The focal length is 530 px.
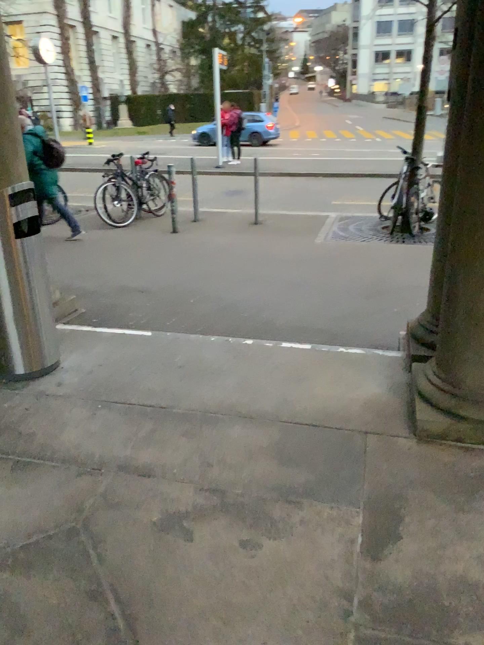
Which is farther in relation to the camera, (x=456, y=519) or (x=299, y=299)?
(x=299, y=299)

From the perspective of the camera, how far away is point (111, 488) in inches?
82.4

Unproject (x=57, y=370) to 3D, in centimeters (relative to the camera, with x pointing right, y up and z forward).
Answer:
(-106, -32, 309)

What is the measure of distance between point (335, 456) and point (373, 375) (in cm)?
81

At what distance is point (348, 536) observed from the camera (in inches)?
72.2

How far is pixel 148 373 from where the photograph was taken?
306cm

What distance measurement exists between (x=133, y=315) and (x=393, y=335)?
6.69 ft

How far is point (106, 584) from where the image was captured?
166cm

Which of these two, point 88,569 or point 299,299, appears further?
point 299,299

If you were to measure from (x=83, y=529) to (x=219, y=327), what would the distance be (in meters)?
2.34

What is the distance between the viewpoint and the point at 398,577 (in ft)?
5.49

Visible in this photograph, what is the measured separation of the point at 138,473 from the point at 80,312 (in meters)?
2.42

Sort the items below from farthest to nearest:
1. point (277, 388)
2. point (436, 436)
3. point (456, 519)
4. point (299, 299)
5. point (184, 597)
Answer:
point (299, 299), point (277, 388), point (436, 436), point (456, 519), point (184, 597)

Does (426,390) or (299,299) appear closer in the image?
(426,390)

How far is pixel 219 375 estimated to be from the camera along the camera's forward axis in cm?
302

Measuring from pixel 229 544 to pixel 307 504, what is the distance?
1.14 ft

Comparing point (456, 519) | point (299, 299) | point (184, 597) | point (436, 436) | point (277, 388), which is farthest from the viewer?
point (299, 299)

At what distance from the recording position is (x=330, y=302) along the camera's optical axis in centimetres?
461

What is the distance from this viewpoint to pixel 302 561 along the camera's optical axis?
5.69 feet

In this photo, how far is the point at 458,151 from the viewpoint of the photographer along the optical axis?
254 centimetres

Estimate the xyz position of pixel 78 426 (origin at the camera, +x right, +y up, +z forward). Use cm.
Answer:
(-77, -52, 253)

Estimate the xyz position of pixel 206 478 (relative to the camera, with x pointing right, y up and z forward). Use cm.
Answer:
(-14, -66, 215)

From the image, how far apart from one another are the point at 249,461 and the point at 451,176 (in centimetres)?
167
